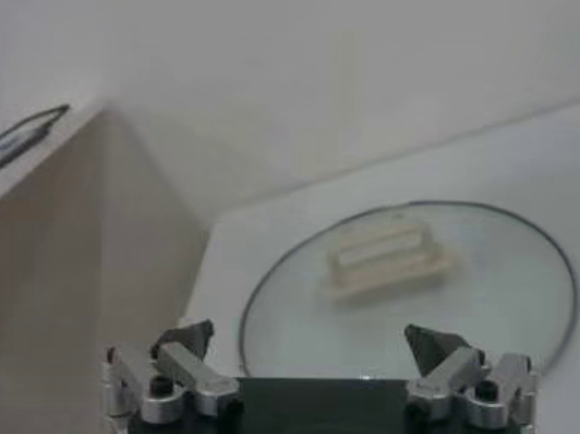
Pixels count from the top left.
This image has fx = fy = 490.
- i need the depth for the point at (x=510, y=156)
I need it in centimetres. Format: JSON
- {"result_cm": 54.2}
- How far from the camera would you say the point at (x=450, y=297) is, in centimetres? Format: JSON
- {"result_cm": 39.6}
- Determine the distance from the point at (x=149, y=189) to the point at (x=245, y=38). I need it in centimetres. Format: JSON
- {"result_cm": 23.9}
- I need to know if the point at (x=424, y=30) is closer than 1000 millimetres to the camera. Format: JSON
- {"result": true}
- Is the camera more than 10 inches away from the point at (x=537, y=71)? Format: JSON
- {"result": true}
